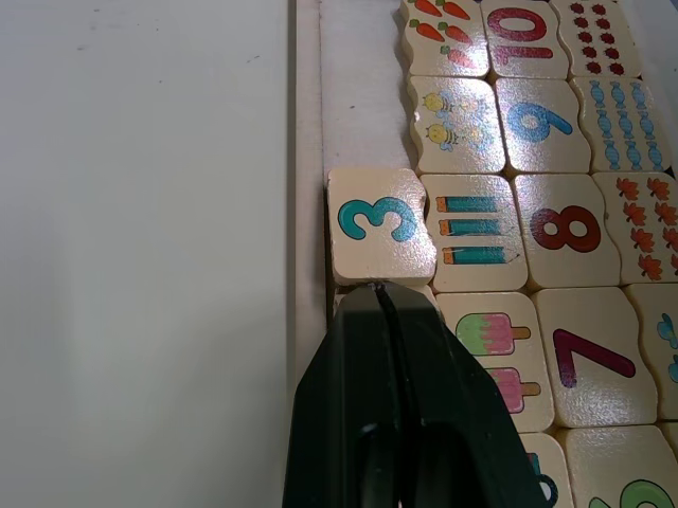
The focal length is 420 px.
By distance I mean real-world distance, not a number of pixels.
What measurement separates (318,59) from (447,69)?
43 mm

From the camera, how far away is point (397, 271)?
0.356 feet

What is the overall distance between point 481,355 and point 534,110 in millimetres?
82

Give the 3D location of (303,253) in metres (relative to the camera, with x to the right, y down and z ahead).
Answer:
(-0.010, 0.000, 0.115)

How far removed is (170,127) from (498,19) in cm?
11.9

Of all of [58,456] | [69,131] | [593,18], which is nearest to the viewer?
[58,456]

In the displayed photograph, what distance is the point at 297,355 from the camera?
0.106 metres

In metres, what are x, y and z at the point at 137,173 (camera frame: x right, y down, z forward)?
(-0.059, -0.024, 0.121)

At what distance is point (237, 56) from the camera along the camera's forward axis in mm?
138

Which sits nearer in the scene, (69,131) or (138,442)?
(138,442)

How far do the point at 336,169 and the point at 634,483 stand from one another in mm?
110

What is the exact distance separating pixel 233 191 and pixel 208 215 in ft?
0.034

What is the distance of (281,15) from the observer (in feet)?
0.477

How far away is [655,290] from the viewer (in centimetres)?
11.8

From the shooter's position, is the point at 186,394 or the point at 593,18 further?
the point at 593,18

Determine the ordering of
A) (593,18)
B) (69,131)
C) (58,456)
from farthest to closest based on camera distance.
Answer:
(593,18) → (69,131) → (58,456)

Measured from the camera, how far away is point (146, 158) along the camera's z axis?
0.404ft

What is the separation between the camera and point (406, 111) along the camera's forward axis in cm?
13.3

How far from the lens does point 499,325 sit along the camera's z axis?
0.110 m

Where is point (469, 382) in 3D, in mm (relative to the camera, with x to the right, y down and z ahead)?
(21, 20, 66)

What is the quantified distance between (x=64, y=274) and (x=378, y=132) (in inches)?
3.85

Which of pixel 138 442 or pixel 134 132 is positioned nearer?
pixel 138 442

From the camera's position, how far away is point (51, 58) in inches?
5.21
